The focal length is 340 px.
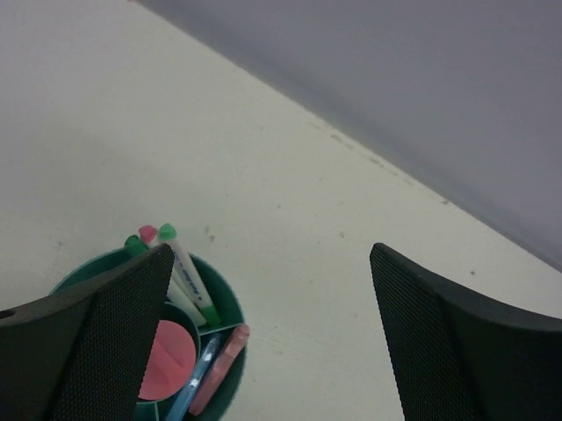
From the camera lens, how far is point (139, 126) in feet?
1.259

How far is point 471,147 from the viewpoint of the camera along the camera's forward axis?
523 millimetres

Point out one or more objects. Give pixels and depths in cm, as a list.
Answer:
- pink stubby tube [169, 358]: 18.4 cm

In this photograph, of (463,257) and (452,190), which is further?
(452,190)

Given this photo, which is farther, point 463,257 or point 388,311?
point 463,257

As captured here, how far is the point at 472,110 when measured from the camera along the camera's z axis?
18.26 inches

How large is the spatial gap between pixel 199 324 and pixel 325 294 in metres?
0.196

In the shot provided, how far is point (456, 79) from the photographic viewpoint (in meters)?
0.432

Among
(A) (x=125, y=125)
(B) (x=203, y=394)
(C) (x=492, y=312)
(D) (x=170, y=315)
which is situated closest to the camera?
(C) (x=492, y=312)

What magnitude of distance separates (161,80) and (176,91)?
22 mm

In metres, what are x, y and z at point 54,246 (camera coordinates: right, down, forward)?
(-0.214, 0.031, 0.311)

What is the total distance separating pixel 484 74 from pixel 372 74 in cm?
13.5

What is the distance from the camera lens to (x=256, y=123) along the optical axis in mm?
461

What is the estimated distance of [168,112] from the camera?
0.406 m

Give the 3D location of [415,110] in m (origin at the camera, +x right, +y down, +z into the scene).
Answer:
(0.187, -0.148, 0.492)

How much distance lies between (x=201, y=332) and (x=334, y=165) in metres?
0.319

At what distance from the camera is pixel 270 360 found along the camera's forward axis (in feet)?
1.212

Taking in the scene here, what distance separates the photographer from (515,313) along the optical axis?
0.079 metres
